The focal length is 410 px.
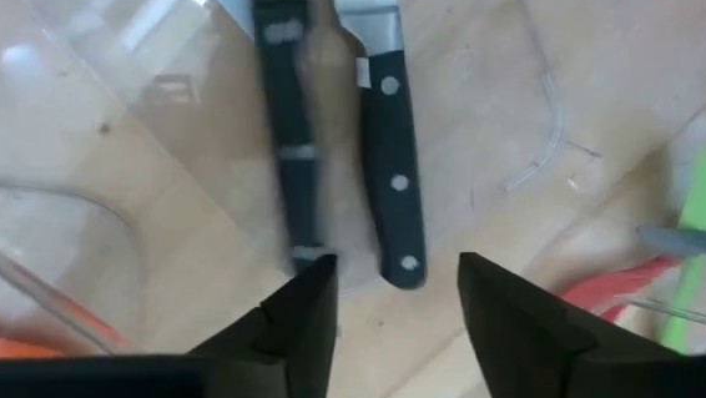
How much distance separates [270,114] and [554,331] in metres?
0.105

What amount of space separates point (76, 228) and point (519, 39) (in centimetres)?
18.2

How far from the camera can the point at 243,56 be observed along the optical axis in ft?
0.452

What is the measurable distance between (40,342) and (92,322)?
2.1 cm

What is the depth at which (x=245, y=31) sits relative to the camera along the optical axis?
0.135 m

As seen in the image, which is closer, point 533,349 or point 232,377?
point 232,377

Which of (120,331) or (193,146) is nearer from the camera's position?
(193,146)

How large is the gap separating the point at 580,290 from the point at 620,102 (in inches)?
3.71

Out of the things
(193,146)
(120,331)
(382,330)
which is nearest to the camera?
(193,146)

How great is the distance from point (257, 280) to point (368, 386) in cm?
8.8

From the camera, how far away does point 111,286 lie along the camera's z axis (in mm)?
160

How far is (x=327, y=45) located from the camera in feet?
0.462

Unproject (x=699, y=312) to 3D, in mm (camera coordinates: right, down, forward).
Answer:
(217, 71, 249)

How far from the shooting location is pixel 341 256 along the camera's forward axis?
0.177 metres

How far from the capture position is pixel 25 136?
133mm

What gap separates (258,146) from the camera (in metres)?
0.151

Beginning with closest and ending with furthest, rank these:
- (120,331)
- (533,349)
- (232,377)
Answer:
(232,377)
(533,349)
(120,331)

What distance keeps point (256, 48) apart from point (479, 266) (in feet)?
0.304

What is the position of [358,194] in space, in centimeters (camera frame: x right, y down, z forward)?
(0.2, -0.2, 16.6)

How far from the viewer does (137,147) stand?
143 millimetres

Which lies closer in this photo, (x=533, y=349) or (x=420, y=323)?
(x=533, y=349)

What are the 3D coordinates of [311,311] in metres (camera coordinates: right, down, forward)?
(-0.008, 0.020, 0.073)

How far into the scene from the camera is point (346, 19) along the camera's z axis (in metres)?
0.128
